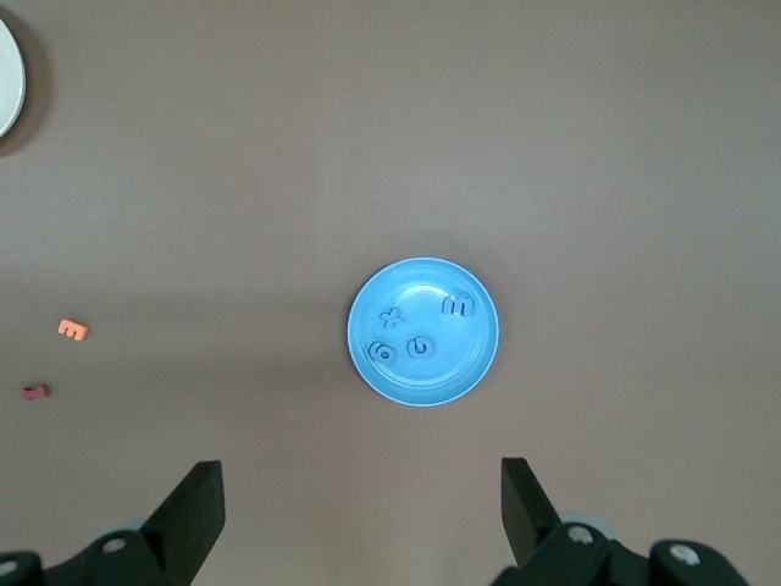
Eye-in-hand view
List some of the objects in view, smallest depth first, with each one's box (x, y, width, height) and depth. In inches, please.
- orange letter: [59, 319, 30, 22], 24.7 in
- blue plate: [348, 258, 151, 149], 25.1 in

